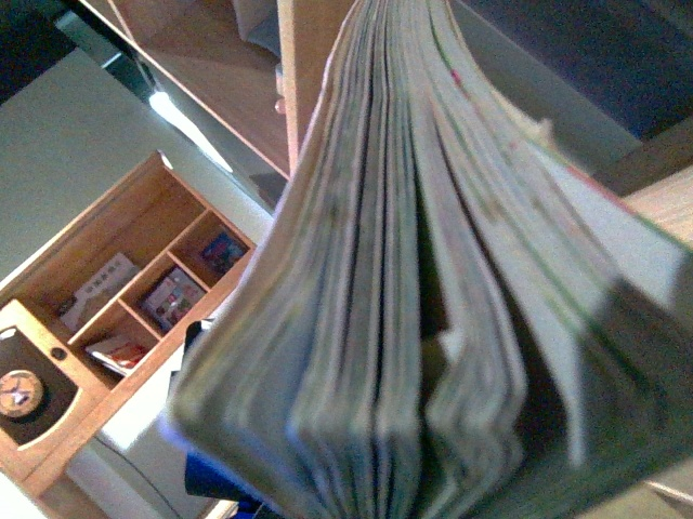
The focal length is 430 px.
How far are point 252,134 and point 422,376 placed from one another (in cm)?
58.2

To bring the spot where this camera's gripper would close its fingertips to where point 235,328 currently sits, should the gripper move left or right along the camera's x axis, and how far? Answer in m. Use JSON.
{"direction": "left", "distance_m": 0.025}

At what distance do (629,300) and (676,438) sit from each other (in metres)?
0.02

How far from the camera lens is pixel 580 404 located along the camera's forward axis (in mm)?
68

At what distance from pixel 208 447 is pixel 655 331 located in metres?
0.07

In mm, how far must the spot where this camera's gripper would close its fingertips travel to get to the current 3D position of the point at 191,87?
630

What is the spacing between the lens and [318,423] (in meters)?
0.06

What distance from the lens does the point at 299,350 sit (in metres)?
0.07

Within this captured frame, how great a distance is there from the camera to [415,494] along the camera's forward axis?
66 millimetres

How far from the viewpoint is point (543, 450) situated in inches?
2.68

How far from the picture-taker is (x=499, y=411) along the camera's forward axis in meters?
0.07

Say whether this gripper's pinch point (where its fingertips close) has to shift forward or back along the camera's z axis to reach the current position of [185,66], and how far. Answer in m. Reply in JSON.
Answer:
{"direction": "forward", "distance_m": 0.531}

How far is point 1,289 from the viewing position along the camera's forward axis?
1464 millimetres

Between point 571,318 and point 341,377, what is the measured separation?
0.123ft

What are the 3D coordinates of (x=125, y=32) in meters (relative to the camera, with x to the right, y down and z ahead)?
(-0.334, -0.349, 0.642)

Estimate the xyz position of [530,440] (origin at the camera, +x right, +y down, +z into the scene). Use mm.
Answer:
(29, 28, 68)

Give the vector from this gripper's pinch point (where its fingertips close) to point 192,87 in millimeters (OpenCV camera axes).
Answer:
(-231, -278, 516)

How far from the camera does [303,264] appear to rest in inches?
2.69

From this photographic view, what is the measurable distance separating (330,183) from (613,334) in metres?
0.05

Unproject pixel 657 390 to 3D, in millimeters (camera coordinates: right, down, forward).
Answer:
(49, 20, 68)

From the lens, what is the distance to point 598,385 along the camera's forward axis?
0.221 ft
